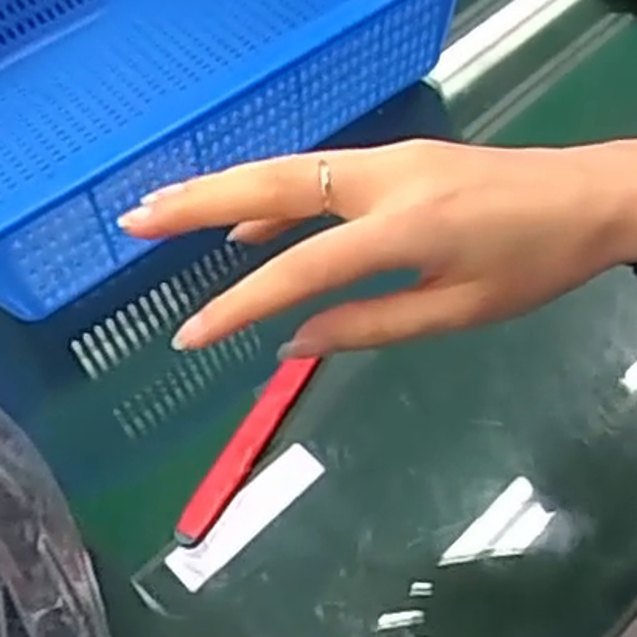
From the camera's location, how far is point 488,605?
0.474 metres

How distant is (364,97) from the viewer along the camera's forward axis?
2.024 ft

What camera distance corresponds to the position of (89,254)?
567mm

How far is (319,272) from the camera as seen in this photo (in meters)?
0.307

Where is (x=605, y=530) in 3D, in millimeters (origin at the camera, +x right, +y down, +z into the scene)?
(140, 103, 480)

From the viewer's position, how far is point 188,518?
493 mm

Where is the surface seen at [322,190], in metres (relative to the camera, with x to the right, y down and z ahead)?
(0.002, -0.041, 0.317)

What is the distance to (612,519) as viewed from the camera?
1.583ft

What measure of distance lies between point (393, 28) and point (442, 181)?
11.78 inches

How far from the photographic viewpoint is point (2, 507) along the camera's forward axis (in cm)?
32.7

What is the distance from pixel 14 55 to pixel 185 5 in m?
0.129

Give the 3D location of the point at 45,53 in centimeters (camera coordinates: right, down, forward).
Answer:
(-19.5, -19.2, 72.6)

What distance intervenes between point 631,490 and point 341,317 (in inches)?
9.27

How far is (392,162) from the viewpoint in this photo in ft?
1.046

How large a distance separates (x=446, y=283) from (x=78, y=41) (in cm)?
50.3

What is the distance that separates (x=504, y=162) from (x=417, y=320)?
60 mm

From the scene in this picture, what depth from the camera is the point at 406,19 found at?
0.581 meters
